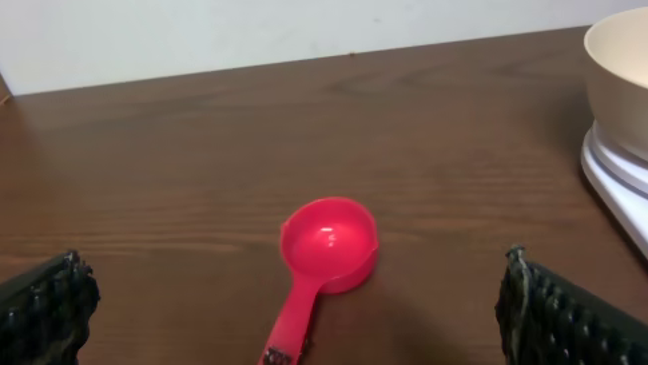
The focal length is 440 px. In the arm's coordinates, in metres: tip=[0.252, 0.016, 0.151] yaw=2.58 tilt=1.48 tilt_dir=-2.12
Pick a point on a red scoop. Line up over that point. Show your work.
Red scoop: at (330, 229)
Spot straight below the gripper: below the image
Gap right in the image ~ 0.000 m
Gap up in the image ~ 0.164 m
Image right, in the arm's axes = (cos(yaw), sin(yaw)) = (cos(2.58), sin(2.58)) = (-0.846, 0.533)
Image up, in the arm's axes = (-sin(yaw), cos(yaw)) = (-0.533, -0.846)
Move = gap right * image right + gap up * image up = 0.000 * (-0.846, 0.533) + 0.164 * (-0.533, -0.846) = (-0.087, -0.139) m
Target = tip + move = (0.252, 0.016) + (-0.087, -0.139) = (0.165, -0.123) m
Length of the move = sqrt((-0.087)**2 + (-0.139)**2) = 0.164 m
Lined up before the move (within 0.02 m)? 0.164 >= 0.02, so no
